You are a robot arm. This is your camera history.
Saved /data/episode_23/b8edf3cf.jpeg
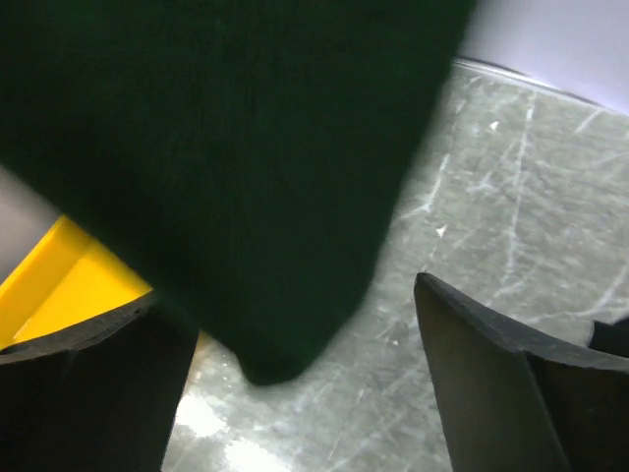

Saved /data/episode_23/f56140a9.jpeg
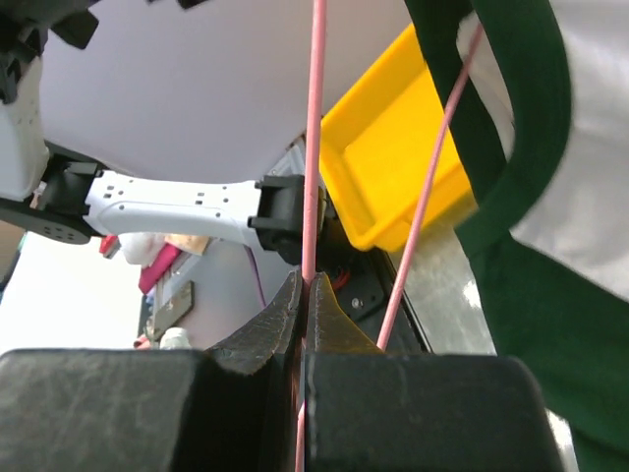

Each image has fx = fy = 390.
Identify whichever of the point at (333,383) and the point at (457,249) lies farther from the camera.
point at (457,249)
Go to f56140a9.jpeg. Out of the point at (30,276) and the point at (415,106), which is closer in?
point at (415,106)
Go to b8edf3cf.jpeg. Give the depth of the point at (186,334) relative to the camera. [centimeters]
13.1
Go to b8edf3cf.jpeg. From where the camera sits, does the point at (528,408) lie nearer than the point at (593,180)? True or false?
true
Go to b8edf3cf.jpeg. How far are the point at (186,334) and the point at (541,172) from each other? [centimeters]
54.7
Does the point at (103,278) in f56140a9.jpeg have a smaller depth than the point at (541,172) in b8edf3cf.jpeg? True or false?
false
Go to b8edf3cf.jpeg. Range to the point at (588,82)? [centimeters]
56.8
